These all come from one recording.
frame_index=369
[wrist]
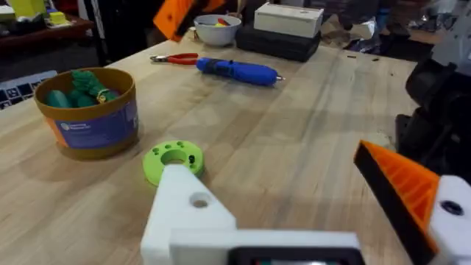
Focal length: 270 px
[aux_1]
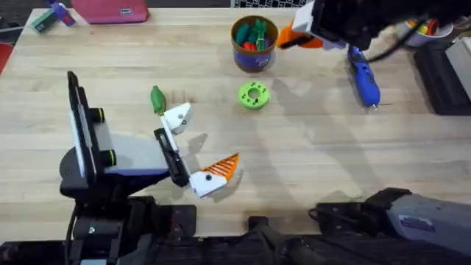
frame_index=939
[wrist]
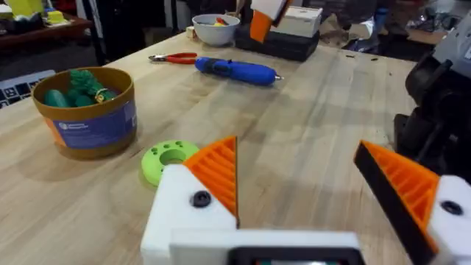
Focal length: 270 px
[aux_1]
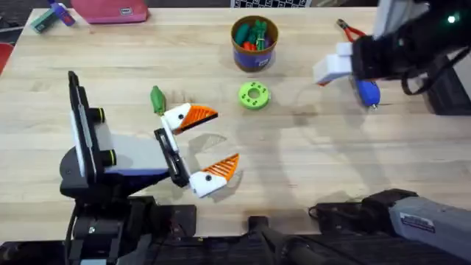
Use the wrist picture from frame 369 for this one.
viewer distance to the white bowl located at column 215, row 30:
807 millimetres
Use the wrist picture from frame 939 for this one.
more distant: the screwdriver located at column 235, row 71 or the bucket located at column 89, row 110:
the screwdriver
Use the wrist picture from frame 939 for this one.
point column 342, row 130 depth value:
508 millimetres
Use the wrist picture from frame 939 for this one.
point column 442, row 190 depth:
146 millimetres
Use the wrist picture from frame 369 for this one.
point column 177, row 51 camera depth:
823 millimetres
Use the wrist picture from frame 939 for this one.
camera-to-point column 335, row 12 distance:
1340 millimetres
